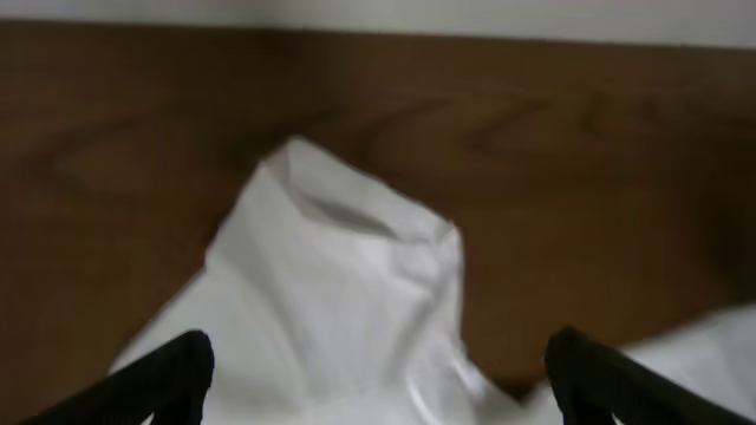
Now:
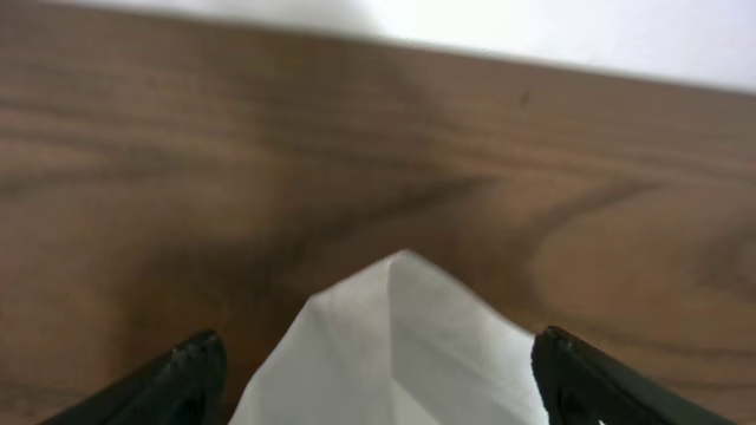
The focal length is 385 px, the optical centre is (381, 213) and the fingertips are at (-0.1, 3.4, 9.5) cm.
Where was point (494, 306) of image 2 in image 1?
[351, 164]
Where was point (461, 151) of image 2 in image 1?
[337, 91]
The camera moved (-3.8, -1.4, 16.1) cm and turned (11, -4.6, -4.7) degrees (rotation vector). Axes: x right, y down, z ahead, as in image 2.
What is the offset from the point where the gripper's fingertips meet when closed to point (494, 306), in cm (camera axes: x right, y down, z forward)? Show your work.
Same point in image 1: (351, 164)
Lens distortion: small
With the camera's turn undone = (351, 164) rotated by (-11, 4.6, 4.7) degrees = (383, 237)
Disparity in x = 383 − 494 = -111 px
Pixels from centre = 383 − 381 = 2 px
Depth = (focal length × move right − pixels from centre × move ahead) / disparity = (385 × (-3.8) − 2 × 16.1) / (-111) = (-1463 − 32.2) / (-111) = -1495.2 / (-111) = 13.5 cm
Right of the camera = (x − centre x) × depth / focal length = (494 − 381) × 13.5 / 385 = 4.0 cm
Down from the camera = (y − centre y) × depth / focal length = (306 − 213) × 13.5 / 385 = 3.3 cm
Offset = (right, down, depth) − fingertips = (4.0, 3.3, 13.5) − (-0.1, 3.4, 9.5) = (4.1, -0.1, 4.0) cm
Between the fingers? no
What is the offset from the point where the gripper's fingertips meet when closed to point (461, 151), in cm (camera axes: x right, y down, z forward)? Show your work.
Same point in image 1: (337, 91)
Lens distortion: small
With the camera's turn undone = (337, 91) rotated by (-11, 4.6, 4.7) degrees = (376, 167)
Disparity in x = 376 − 461 = -85 px
Pixels from centre = 376 − 381 = -5 px
Depth = (focal length × move right − pixels from centre × move ahead) / disparity = (385 × (-3.8) − (-5) × 16.1) / (-85) = (-1463 − (-80.5)) / (-85) = -1382.5 / (-85) = 16.3 cm
Right of the camera = (x − centre x) × depth / focal length = (461 − 381) × 16.3 / 385 = 3.4 cm
Down from the camera = (y − centre y) × depth / focal length = (151 − 213) × 16.3 / 385 = -2.6 cm
Offset = (right, down, depth) − fingertips = (3.4, -2.6, 16.3) − (-0.1, 3.4, 9.5) = (3.5, -6.0, 6.8) cm
Between the fingers? no
